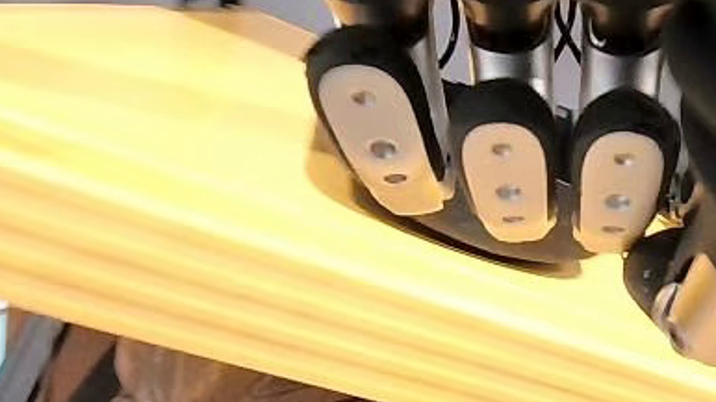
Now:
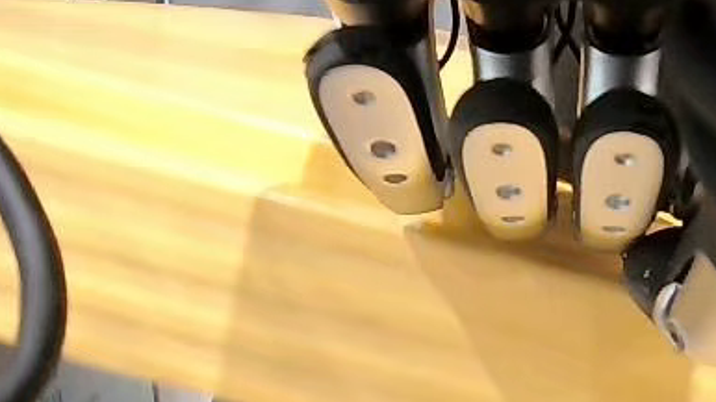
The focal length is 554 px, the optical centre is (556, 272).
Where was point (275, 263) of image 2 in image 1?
[166, 242]
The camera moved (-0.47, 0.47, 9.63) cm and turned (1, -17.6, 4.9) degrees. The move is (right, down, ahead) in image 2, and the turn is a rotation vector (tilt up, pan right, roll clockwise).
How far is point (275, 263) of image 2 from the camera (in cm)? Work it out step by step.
Match in image 1: (166, 242)
Lens distortion: small
Without the rotation = (166, 242) rotated by (-1, 17.6, -4.9) degrees = (380, 277)
Disparity in x = 380 - 275 = 105 px
Pixels from centre = 380 - 556 = -176 px
Depth = (focal length × move right - pixels from centre × move ahead) / disparity = (554 × (-0.47) - (-176) × 9.63) / 105 = (-260.38 - (-1694.88)) / 105 = 1434.5 / 105 = 13.7 cm
